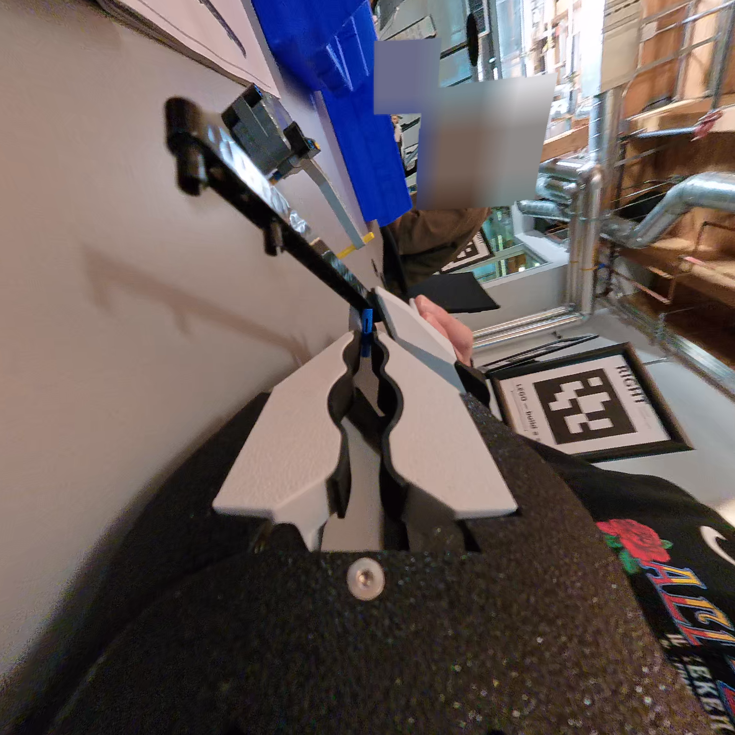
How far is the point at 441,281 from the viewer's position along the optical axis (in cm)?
145.4

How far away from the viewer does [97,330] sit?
0.258 feet

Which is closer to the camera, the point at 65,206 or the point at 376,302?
the point at 65,206

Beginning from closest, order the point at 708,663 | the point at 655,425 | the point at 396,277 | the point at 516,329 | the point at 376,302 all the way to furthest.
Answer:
the point at 376,302, the point at 708,663, the point at 655,425, the point at 396,277, the point at 516,329

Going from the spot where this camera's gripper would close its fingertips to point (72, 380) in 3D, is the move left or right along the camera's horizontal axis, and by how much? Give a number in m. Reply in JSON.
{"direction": "left", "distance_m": 0.068}

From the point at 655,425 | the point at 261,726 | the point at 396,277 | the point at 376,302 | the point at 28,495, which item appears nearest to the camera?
the point at 261,726

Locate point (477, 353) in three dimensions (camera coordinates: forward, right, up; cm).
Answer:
(415.0, 148.6, 18.3)

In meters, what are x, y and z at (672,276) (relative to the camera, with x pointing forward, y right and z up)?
(2.793, 2.758, 0.827)

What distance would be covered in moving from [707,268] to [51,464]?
151.42 inches

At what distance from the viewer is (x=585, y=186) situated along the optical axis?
2.97 metres

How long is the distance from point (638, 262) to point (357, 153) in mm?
3897

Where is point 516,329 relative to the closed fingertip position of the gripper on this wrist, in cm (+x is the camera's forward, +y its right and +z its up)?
(382.4, 192.3, 47.2)

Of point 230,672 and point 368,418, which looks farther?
point 368,418

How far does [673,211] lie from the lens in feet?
7.71

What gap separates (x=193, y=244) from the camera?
12.0cm

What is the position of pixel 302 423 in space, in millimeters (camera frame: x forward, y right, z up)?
(85, -18, -15)

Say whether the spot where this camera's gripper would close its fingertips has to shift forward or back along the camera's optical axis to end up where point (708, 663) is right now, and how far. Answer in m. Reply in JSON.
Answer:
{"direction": "forward", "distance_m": 0.060}

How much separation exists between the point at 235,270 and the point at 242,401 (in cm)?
6.3

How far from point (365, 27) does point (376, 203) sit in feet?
0.84

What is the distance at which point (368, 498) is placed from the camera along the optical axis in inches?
9.09

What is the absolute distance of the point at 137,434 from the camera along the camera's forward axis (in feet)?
0.27

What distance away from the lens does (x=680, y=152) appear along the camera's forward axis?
301.0 cm

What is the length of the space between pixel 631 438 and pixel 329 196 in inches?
29.34

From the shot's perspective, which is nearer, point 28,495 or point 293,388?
point 28,495

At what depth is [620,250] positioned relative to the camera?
134.71 inches

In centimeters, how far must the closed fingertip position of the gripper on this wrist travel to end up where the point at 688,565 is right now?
34.6

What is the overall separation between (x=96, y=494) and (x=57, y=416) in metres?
0.02
